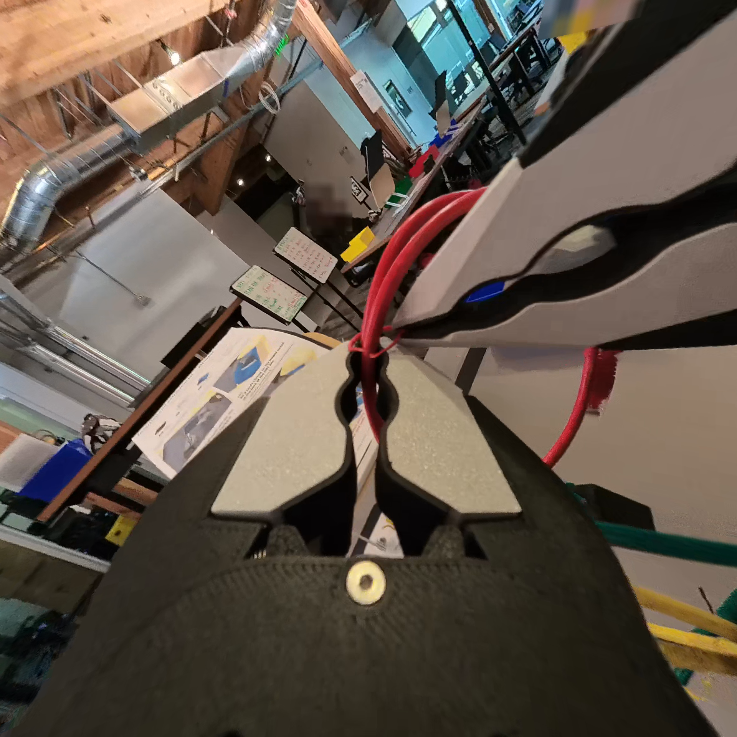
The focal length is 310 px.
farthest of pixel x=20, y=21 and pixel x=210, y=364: Pixel x=20, y=21.
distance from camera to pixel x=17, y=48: 82 inches.
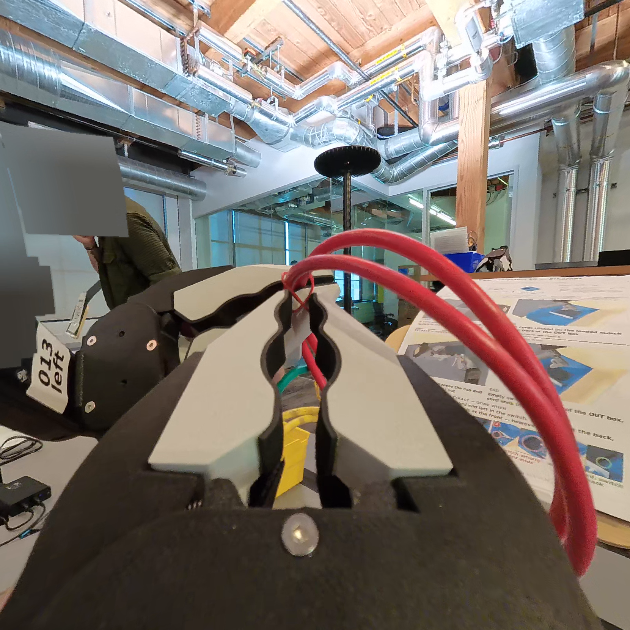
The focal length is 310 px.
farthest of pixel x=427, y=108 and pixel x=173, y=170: Pixel x=173, y=170.
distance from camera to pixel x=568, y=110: 100 inches.
